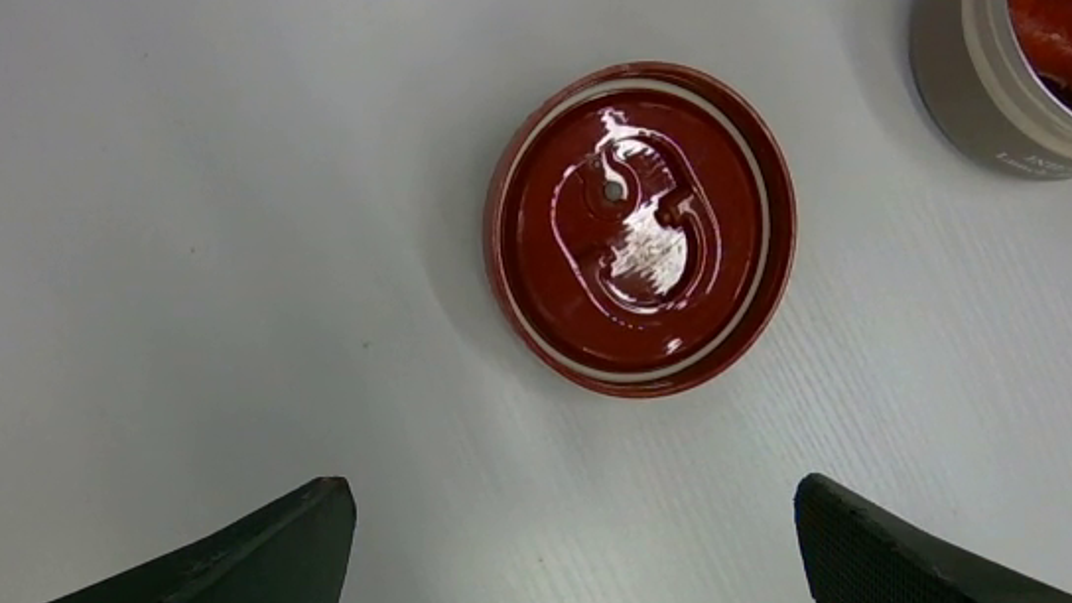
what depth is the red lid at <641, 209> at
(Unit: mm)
278
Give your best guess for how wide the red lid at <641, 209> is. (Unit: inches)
4.5
